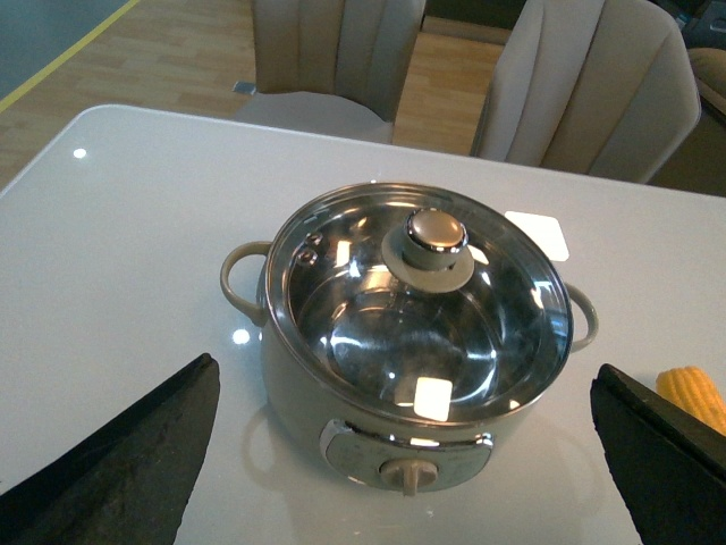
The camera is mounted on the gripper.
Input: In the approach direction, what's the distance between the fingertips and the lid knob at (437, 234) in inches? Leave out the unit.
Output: 7.9
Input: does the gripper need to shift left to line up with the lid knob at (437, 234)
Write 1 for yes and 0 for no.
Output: 0
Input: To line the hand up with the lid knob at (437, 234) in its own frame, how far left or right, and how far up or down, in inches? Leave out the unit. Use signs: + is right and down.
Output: (1.7, 2.3)
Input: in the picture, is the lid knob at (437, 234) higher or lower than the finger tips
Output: higher
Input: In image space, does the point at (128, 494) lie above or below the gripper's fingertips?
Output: below
